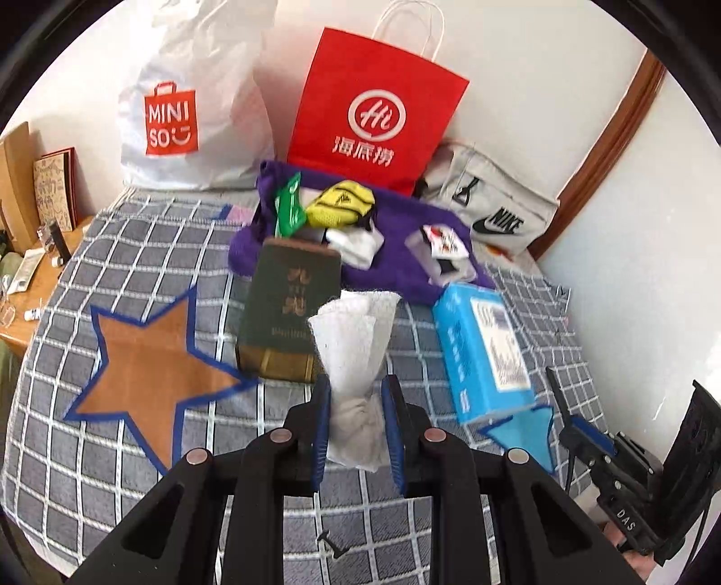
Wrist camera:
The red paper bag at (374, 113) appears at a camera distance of 0.328m.
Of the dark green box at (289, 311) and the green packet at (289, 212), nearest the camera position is the dark green box.
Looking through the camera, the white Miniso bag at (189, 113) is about 0.216m away.
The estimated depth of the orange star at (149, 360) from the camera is 0.198m.
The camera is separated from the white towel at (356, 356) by 0.120m.
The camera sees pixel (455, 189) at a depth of 0.455m.
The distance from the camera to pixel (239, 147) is 0.300m.
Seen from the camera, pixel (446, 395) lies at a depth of 0.288m.
